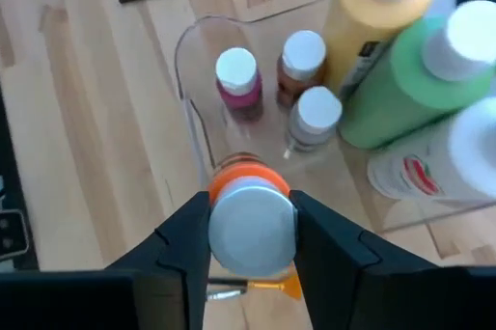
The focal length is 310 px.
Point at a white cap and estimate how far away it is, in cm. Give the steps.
Pixel: (234, 66)
Endpoints: (235, 47), (235, 95)
Size in the image = 95 - 47 = 48 px
Real size ~ 3.1 cm
Distance from the camera = focal length * real size / size in the image = 310 * 3.1 / 48 = 20.0 cm
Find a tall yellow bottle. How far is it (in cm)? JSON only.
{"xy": [376, 8], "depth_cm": 15.7}
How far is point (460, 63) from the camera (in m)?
0.129
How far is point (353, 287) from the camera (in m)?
0.064
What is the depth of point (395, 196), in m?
0.253
